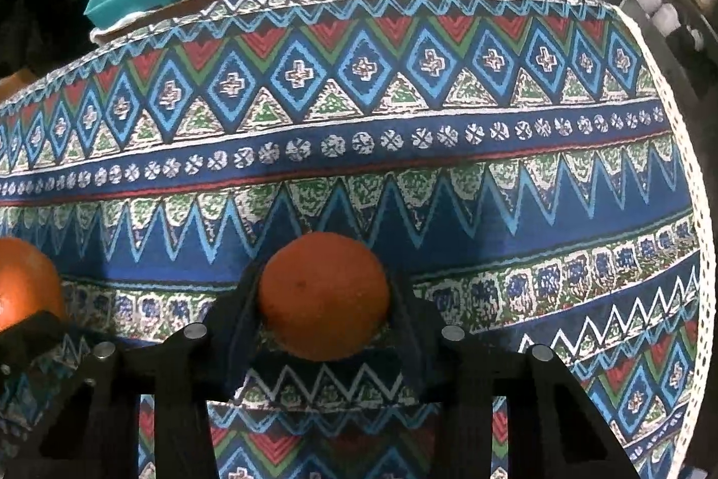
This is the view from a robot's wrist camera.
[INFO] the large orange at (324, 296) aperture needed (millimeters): 41
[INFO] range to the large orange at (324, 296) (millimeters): 90
